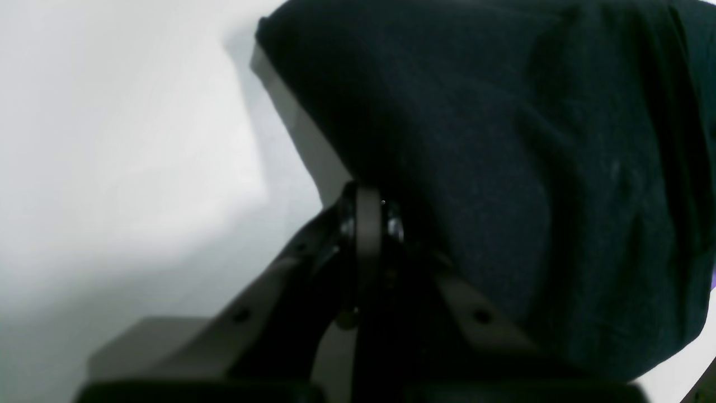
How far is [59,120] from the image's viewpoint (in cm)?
9.7

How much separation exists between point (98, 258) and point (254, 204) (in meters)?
0.052

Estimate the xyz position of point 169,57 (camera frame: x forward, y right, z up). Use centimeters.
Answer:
(10.5, -6.8, 5.1)

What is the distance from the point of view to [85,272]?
0.097m

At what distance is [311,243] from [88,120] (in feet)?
0.282

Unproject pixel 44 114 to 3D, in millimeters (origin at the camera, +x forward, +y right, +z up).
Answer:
(96, -103, 29)

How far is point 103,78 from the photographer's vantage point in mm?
100

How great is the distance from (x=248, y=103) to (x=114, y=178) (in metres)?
0.050

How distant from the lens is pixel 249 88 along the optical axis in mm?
111

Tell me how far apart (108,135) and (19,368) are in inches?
3.06

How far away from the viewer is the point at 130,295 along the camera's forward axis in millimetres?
100

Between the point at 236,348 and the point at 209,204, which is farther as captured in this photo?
the point at 209,204

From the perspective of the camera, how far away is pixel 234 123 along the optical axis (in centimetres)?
11.0

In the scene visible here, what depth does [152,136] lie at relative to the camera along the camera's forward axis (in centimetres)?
10.3

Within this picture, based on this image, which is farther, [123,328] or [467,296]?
[123,328]

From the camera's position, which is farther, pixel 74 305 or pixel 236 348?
pixel 74 305

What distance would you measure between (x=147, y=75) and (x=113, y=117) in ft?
0.059

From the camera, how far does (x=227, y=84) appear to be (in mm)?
109

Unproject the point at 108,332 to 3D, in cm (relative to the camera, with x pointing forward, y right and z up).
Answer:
(9.8, -8.4, -4.2)

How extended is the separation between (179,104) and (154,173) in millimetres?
25

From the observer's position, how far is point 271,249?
0.366 feet
